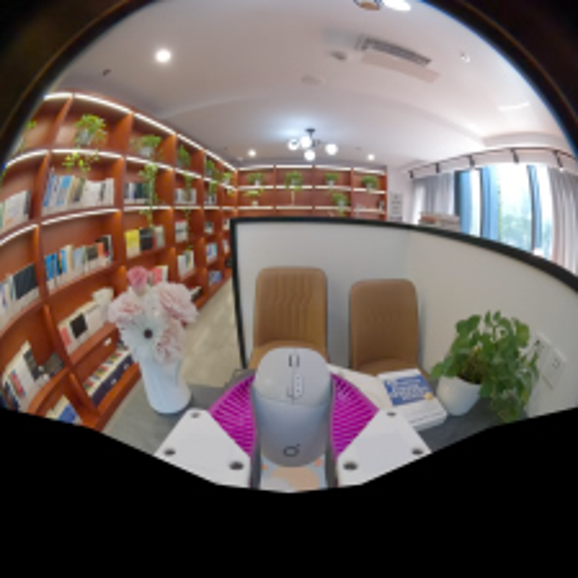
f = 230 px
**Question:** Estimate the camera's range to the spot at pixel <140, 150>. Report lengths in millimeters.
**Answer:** About 1382 mm.

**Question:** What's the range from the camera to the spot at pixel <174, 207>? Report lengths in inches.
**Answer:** Depth: 82.2 in.

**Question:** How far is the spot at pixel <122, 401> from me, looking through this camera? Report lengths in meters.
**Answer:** Roughly 1.188 m from the viewpoint.

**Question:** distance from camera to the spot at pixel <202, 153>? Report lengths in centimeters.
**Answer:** About 255.2 cm.

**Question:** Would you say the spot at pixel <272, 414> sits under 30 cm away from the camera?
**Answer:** Yes

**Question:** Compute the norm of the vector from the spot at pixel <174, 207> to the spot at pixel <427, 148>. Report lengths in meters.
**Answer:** approx 3.298 m

